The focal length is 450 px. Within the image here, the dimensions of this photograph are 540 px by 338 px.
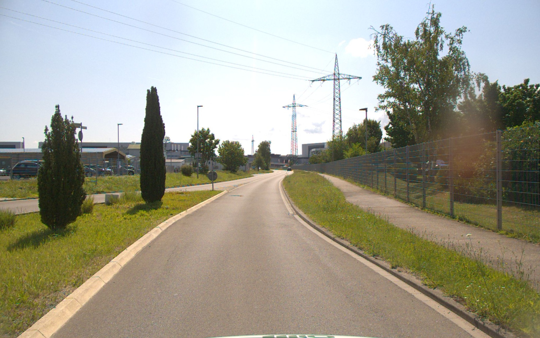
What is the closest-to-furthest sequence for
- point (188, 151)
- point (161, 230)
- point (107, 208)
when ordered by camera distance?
point (161, 230) → point (107, 208) → point (188, 151)

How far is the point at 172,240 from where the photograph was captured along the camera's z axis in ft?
32.0

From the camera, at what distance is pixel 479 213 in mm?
12270

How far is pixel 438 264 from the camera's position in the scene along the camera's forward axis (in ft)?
20.7

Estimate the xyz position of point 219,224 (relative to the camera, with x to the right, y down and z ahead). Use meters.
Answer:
(-1.52, 1.53, 12.59)

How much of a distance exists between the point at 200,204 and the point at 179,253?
955 cm

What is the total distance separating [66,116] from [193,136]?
186ft

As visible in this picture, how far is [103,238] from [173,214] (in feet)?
16.7

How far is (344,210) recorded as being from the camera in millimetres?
13569

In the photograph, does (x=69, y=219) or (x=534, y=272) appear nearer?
(x=534, y=272)

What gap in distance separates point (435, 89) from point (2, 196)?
2145 cm

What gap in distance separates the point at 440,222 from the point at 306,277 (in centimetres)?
640

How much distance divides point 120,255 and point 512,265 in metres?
6.26

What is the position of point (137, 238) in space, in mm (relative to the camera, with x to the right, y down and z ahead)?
(-2903, 1455, 9642)

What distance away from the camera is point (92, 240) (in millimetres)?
9115

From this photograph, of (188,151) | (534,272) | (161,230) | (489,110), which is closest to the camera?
(534,272)

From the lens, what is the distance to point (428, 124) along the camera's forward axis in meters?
23.6

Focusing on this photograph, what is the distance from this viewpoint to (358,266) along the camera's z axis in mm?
7116

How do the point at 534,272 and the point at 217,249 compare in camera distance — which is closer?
the point at 534,272

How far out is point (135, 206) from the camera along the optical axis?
16382mm

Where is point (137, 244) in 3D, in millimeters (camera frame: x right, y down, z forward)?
(-2646, 1434, 8765)

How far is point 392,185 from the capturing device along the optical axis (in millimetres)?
20826

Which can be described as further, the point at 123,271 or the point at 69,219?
the point at 69,219
